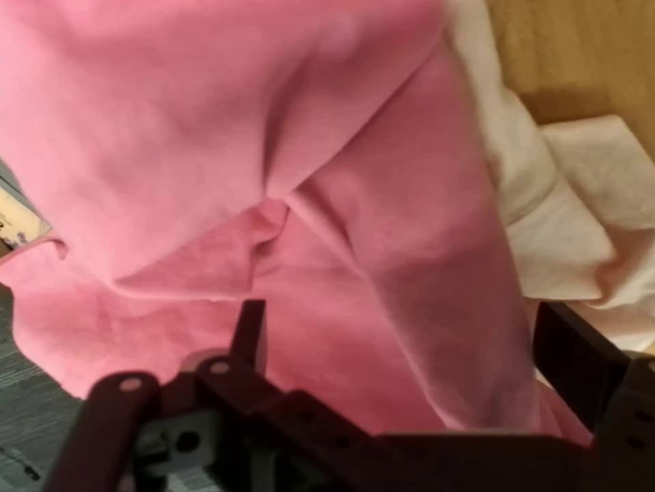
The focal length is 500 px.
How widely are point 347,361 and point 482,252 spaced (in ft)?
0.27

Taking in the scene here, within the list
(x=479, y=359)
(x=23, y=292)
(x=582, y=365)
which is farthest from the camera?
(x=23, y=292)

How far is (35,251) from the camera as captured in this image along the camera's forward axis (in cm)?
25.5

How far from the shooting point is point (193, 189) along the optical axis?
169mm

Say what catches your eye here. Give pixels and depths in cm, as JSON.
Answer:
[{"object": "pink garment", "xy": [196, 150], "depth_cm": 16.3}]

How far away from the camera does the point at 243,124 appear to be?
0.518ft

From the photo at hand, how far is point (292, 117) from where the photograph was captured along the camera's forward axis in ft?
0.52

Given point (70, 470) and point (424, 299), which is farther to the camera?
point (424, 299)

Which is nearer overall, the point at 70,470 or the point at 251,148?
the point at 70,470

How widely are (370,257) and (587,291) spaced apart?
9.9 centimetres

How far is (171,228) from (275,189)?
0.04m

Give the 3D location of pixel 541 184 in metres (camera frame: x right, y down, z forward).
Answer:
(0.077, -0.022, 0.184)

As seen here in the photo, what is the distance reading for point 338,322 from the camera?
0.693 ft

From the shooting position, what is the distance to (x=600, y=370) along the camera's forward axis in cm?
12.9

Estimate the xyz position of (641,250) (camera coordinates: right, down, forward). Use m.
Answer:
(0.118, 0.002, 0.193)

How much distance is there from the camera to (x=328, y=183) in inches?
6.55

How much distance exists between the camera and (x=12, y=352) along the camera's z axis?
169.6 centimetres

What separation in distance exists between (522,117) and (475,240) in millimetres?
49
